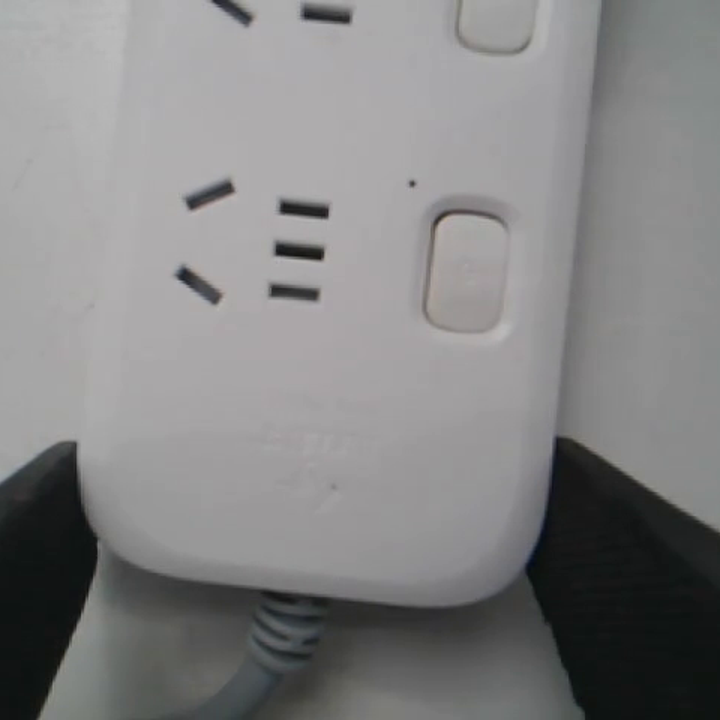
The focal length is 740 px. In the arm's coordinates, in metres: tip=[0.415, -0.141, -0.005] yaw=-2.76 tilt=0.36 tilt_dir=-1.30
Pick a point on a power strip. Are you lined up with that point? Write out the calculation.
Power strip: pixel (323, 419)
Where the gripper would land: (316, 523)
Offset right in the picture ≈ 0.000 m
Offset up in the picture ≈ 0.018 m
Picture right, in the arm's axes = (cos(yaw), sin(yaw)) = (cos(-2.76), sin(-2.76)) = (-0.928, -0.372)
Picture up, in the arm's axes = (-sin(yaw), cos(yaw)) = (0.372, -0.928)
Move = offset right × picture right + offset up × picture up = 0.000 × (-0.928, -0.372) + 0.018 × (0.372, -0.928) = (0.007, -0.017) m
New position = tip + move = (0.415, -0.141) + (0.007, -0.017) = (0.422, -0.158) m
Length of the move = √(0.007² + (-0.017)²) = 0.018 m
Lined up (within 0.02 m)? 0.018 < 0.02, so yes
